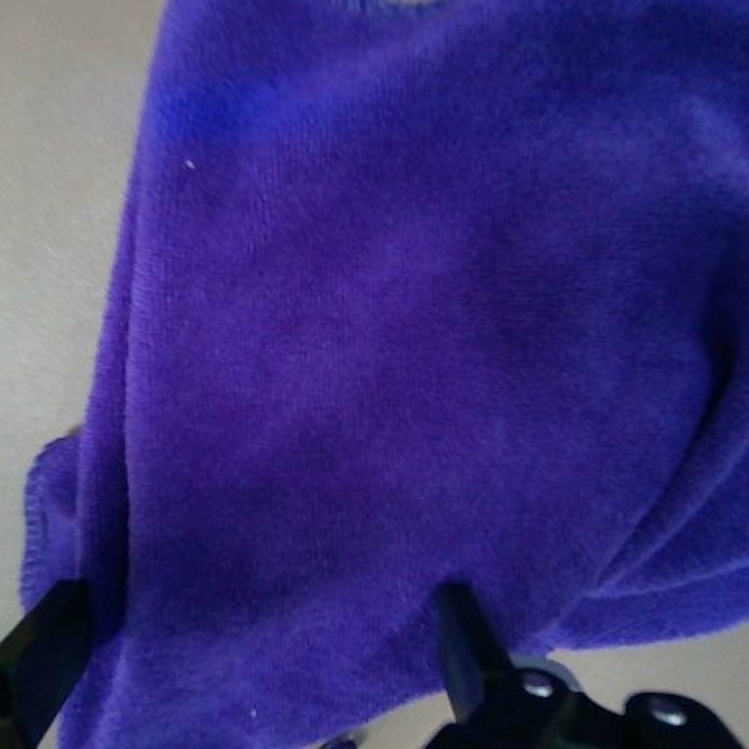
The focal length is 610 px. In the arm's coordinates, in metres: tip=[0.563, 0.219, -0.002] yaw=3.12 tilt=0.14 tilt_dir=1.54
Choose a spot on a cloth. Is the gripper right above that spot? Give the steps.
Cloth: pixel (456, 312)
Spot straight below the gripper: (269, 596)
Error right in the image ≈ 0.044 m
Error up in the image ≈ 0.079 m
Image right, in the arm's axes = (cos(yaw), sin(yaw)) = (cos(3.12), sin(3.12)) = (-1.000, 0.022)
Image up, in the arm's axes = (-sin(yaw), cos(yaw)) = (-0.022, -1.000)
Move = error right * image right + error up * image up = 0.044 * (-1.000, 0.022) + 0.079 * (-0.022, -1.000) = (-0.046, -0.078) m
Target = tip + move = (0.563, 0.219) + (-0.046, -0.078) = (0.517, 0.141) m
Distance to move = sqrt((-0.046)^2 + (-0.078)^2) = 0.091 m
Lined up (within 0.02 m)? 0.091 >= 0.02, so no
